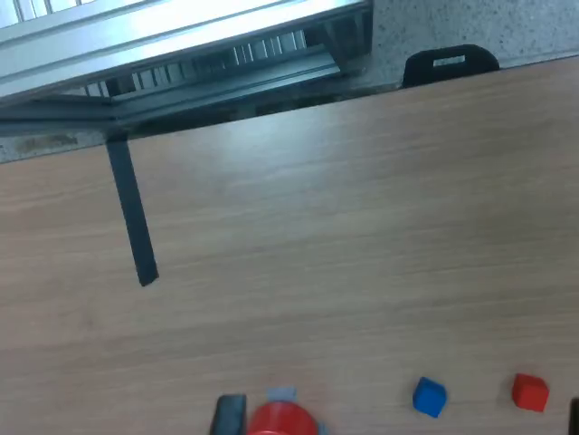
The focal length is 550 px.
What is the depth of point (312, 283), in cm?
58.2
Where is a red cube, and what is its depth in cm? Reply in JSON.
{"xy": [529, 389], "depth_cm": 54.4}
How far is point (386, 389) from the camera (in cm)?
59.2
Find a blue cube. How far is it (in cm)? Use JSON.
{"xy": [429, 398], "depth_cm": 55.8}
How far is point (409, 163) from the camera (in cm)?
54.5
